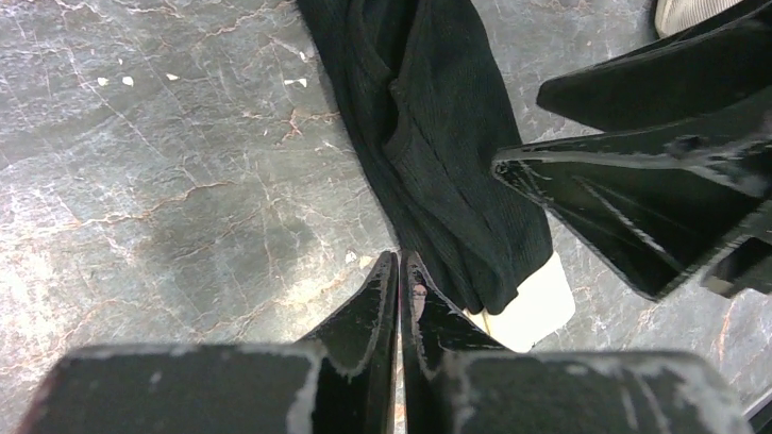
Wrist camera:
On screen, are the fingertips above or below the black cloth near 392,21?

Below

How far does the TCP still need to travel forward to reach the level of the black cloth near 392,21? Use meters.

Approx. 0.090 meters

